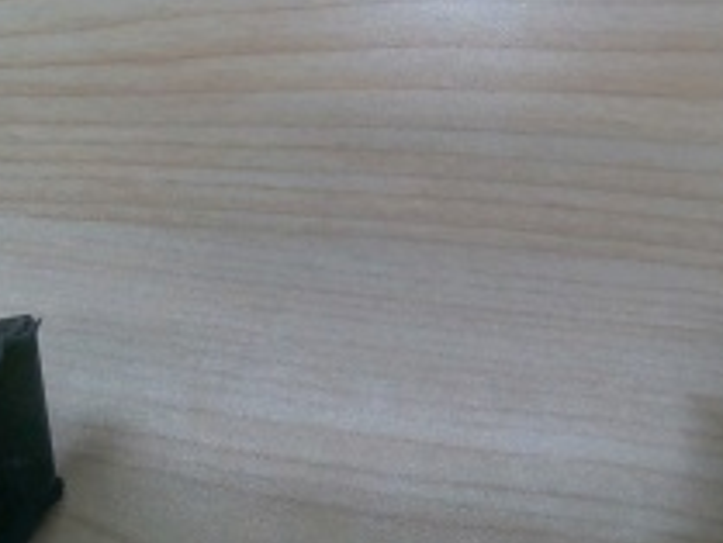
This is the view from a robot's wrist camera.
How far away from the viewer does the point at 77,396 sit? 10.0 cm.
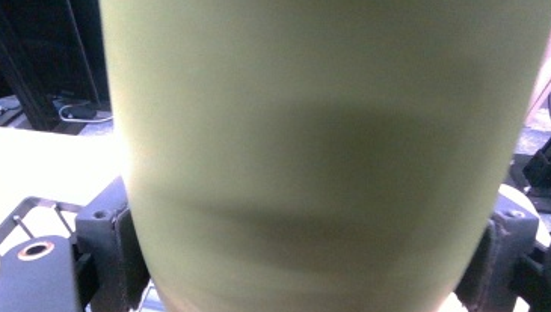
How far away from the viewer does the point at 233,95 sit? 4.3 cm.
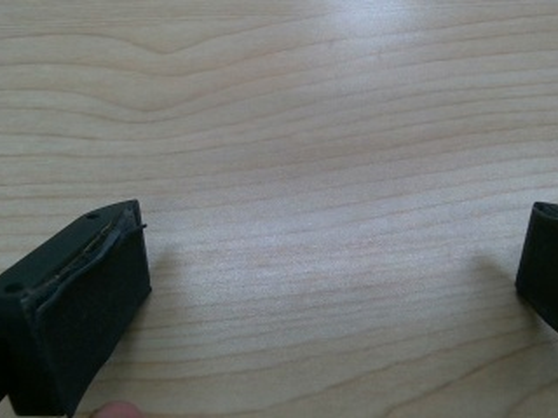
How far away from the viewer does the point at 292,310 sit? 9.6 cm.
